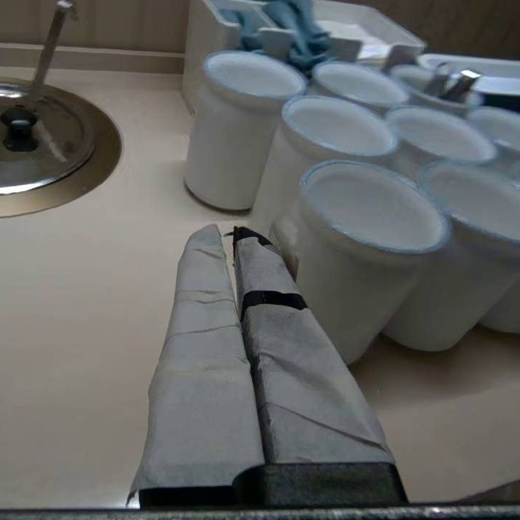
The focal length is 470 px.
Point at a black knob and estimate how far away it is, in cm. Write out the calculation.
Position in the image: (17, 118)
Endpoints: (19, 107), (19, 151)
Size in the image = 151 - 107 = 44 px
Actual size ~ 5.0 cm
Distance from the camera = focal length * actual size / size in the image = 470 * 5.0 / 44 = 53.4 cm
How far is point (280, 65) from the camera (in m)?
0.454
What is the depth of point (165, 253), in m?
0.436
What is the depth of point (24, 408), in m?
0.304
